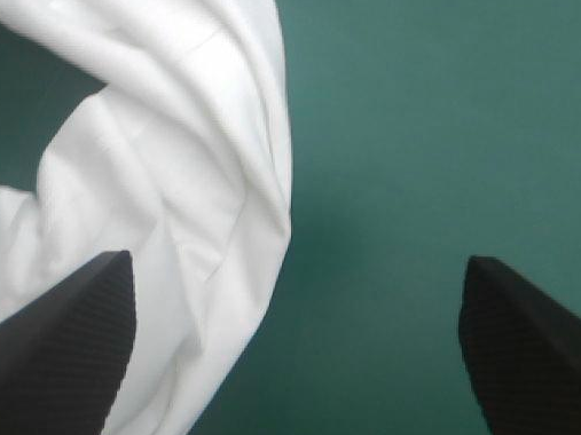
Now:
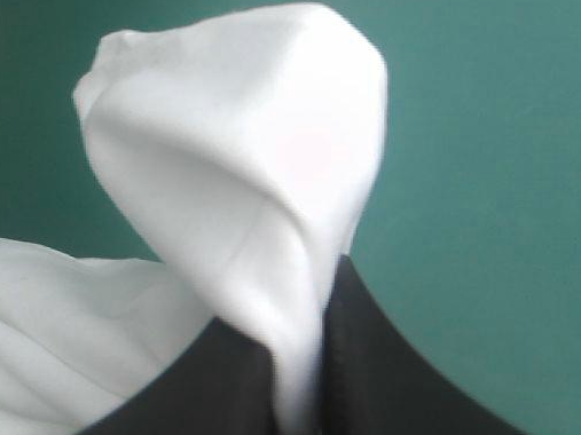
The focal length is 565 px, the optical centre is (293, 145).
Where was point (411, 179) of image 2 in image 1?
out of view
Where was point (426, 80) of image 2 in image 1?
out of view
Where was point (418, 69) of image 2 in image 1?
out of view
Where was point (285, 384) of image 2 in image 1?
moved
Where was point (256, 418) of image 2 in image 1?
on the gripper
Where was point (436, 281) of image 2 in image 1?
[506, 27]
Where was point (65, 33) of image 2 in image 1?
out of view
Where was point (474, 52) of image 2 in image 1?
out of view
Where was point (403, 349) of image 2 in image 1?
on the gripper
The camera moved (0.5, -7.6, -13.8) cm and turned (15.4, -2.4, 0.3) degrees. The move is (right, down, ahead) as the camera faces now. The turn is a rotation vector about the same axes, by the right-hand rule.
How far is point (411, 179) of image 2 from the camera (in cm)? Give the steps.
In image 1: out of view, so can't triangulate
Estimated depth: about 39.6 cm
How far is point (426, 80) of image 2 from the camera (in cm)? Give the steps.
In image 1: out of view, so can't triangulate
Estimated depth: about 41.2 cm
